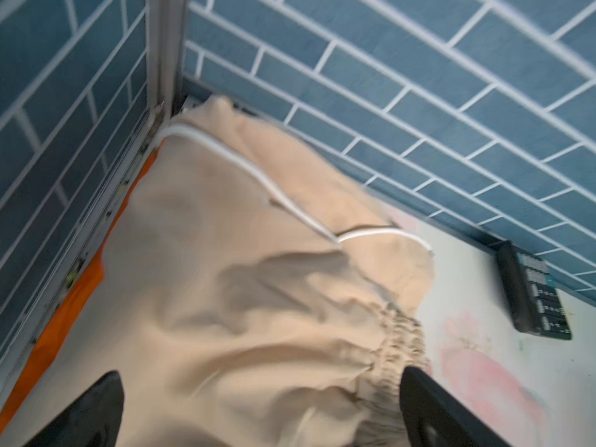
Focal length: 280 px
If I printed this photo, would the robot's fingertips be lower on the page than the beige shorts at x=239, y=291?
Yes.
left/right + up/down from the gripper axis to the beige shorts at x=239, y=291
Left by 1.4 cm and down by 4.6 cm.
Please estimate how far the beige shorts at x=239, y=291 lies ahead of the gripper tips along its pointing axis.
9.4 cm.
